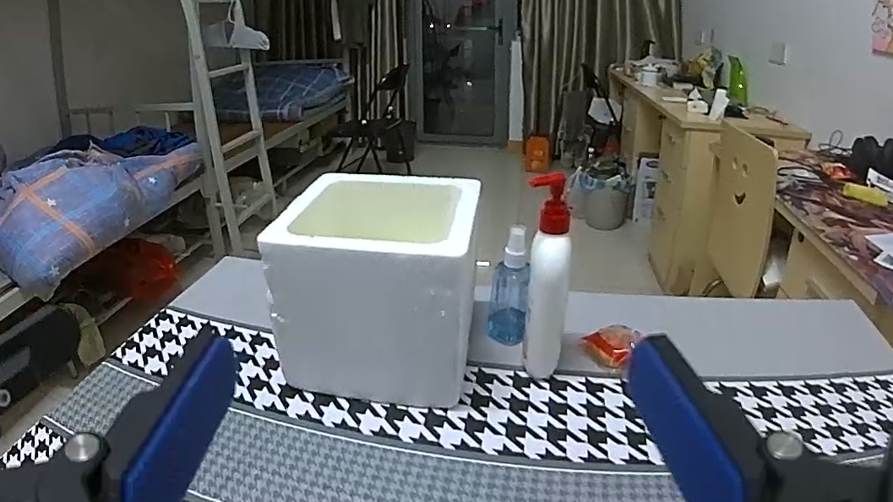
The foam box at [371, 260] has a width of 172 mm.
